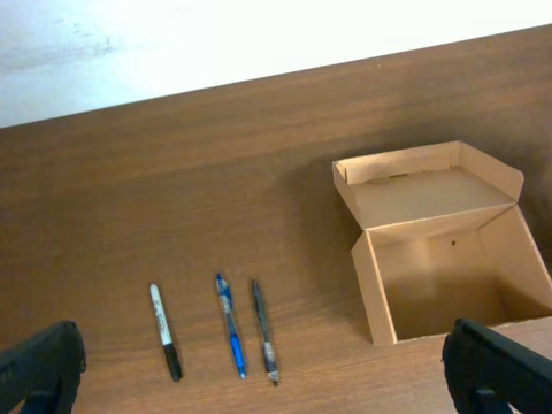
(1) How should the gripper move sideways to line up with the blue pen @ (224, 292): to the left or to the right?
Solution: Left.
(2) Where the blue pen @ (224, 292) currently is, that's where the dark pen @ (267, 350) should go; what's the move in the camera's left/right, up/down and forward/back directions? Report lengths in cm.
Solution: Left by 6.1 cm; up by 7.1 cm; forward by 2.9 cm.
